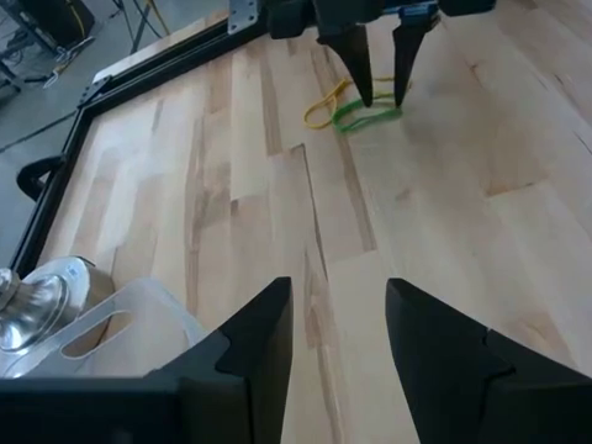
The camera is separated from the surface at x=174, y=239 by 41.4 centimeters.
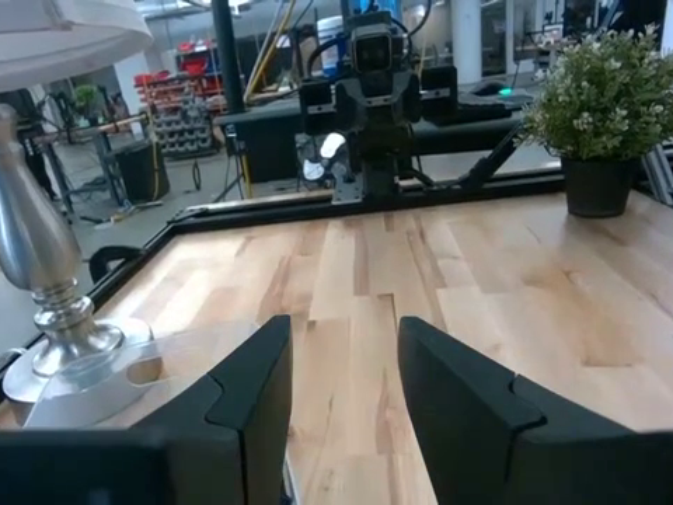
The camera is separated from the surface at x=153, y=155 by 395.7 centimeters.
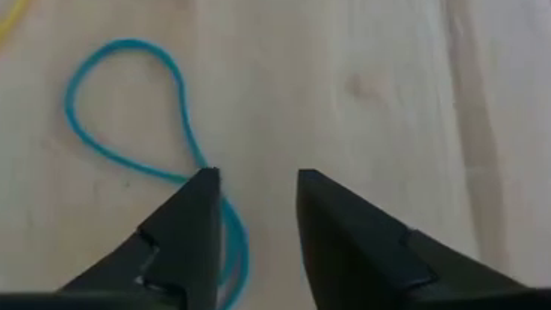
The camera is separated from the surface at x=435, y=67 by 17.1 centimeters.
